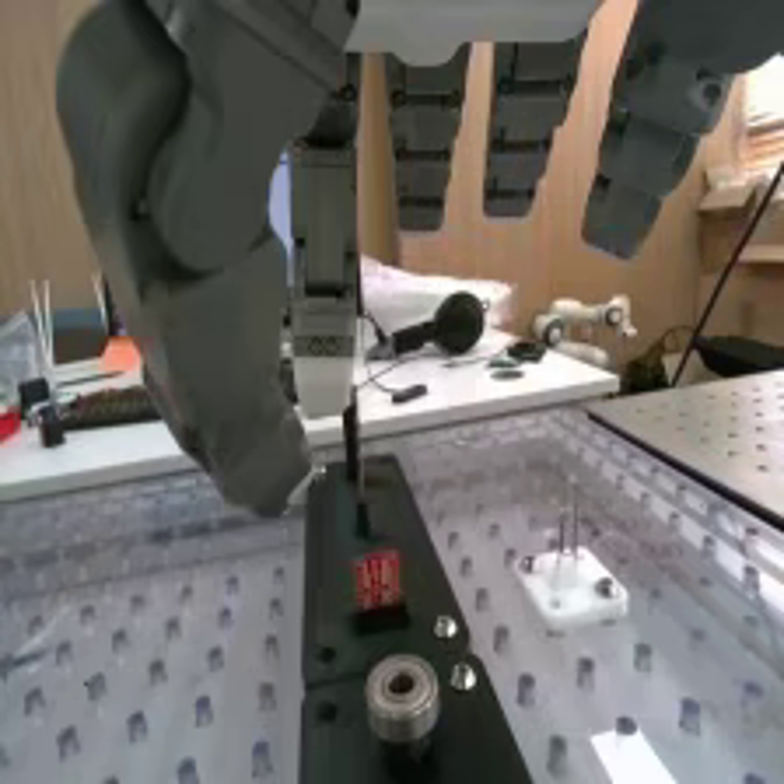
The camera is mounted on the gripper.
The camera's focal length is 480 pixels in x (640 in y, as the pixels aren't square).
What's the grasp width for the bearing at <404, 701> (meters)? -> ~0.022 m
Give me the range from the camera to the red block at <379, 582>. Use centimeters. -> ~20.8 cm
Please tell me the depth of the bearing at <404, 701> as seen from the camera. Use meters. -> ~0.148 m
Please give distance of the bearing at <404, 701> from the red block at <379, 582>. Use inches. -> ~2.4 in
